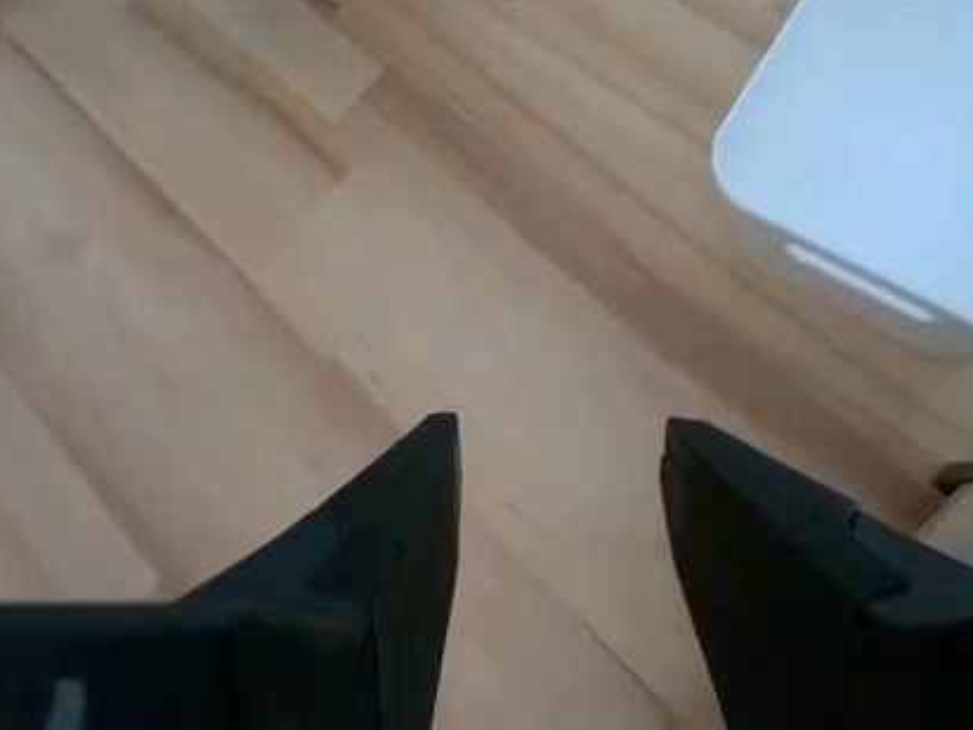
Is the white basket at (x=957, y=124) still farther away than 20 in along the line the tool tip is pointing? no
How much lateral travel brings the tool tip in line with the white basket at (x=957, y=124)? 7.7 in to the right, approximately.
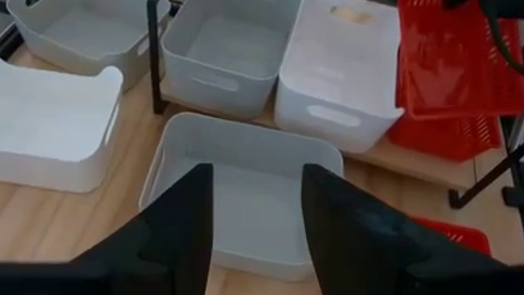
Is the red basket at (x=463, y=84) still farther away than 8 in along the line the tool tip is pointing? yes
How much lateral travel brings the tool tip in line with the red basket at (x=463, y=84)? 8.6 in to the right, approximately.
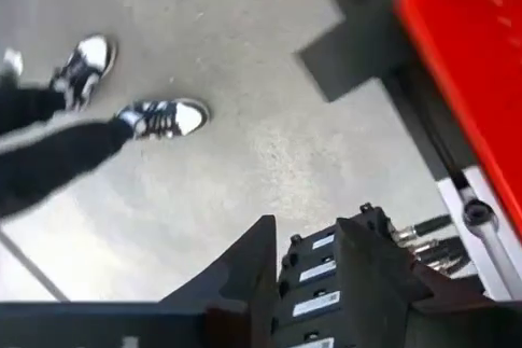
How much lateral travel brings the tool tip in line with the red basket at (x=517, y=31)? 2.3 in to the right, approximately.
